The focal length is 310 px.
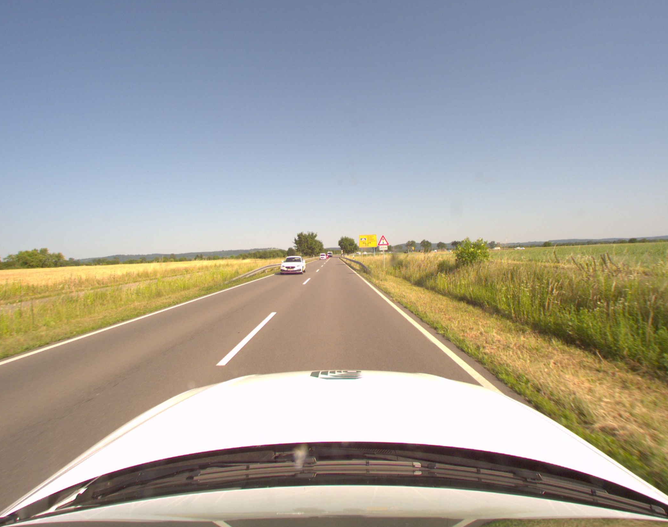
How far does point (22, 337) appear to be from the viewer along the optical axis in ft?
21.6

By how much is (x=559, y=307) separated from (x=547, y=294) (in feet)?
6.32

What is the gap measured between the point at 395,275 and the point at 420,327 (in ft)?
50.3

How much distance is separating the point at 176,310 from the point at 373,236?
119ft

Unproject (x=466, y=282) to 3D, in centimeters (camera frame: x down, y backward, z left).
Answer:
(68, -1146, -485)

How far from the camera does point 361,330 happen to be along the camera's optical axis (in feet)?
20.6

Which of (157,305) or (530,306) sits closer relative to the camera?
(530,306)

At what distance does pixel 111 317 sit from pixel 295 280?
1181 centimetres

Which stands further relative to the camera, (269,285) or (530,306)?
(269,285)

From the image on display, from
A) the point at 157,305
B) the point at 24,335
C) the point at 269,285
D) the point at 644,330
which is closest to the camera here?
the point at 644,330

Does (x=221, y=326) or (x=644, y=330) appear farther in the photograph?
(x=221, y=326)

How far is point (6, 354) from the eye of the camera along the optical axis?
505cm

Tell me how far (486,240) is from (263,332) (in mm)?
10604

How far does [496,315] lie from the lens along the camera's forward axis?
772cm

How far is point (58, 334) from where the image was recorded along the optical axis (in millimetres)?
6299

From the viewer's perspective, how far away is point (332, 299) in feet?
34.6

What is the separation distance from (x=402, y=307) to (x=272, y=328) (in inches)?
151

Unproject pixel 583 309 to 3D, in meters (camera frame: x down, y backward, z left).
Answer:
(0.82, -5.83, -4.60)

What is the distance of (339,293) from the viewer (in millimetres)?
12098

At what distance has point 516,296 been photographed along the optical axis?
26.5 ft

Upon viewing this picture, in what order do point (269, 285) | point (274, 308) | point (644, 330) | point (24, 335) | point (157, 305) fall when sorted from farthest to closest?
point (269, 285) → point (157, 305) → point (274, 308) → point (24, 335) → point (644, 330)

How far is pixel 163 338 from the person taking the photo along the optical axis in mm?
5969

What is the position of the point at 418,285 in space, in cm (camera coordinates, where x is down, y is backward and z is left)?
(103, -1536, -412)
